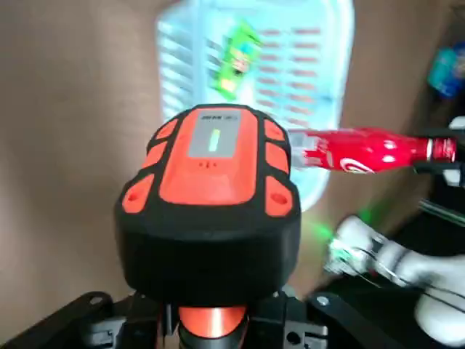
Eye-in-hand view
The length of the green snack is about 11.6 cm.
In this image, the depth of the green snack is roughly 47.3 cm.
